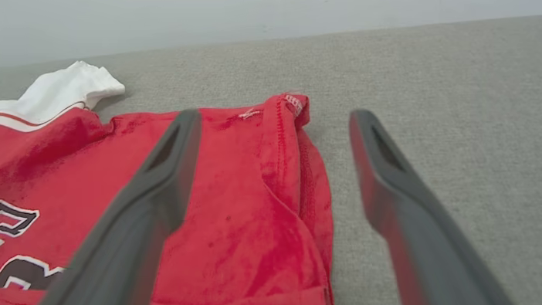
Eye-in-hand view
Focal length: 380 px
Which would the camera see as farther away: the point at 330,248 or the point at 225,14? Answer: The point at 225,14.
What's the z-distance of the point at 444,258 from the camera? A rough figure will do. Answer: 7 cm.
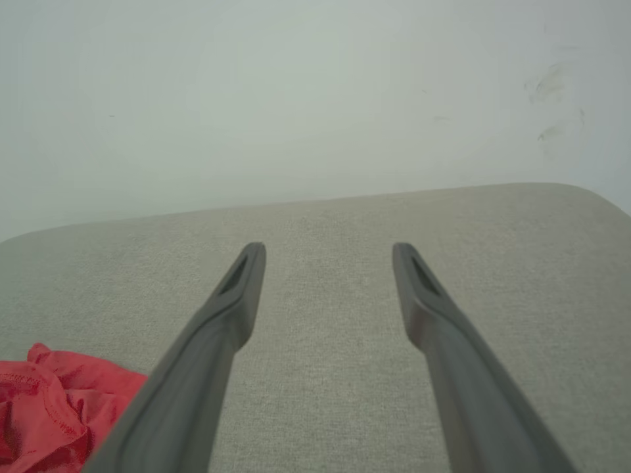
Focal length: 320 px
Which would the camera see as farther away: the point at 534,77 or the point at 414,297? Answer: The point at 534,77.
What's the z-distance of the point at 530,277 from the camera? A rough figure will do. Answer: 31 cm.
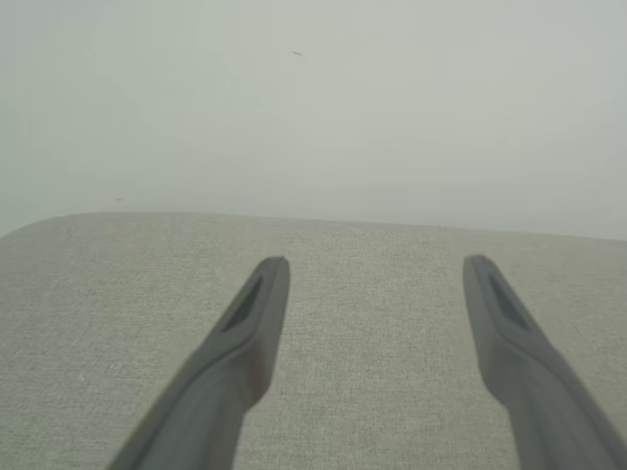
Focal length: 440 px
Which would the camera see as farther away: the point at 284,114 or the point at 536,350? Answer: The point at 284,114.
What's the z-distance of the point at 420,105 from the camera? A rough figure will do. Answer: 60 cm.
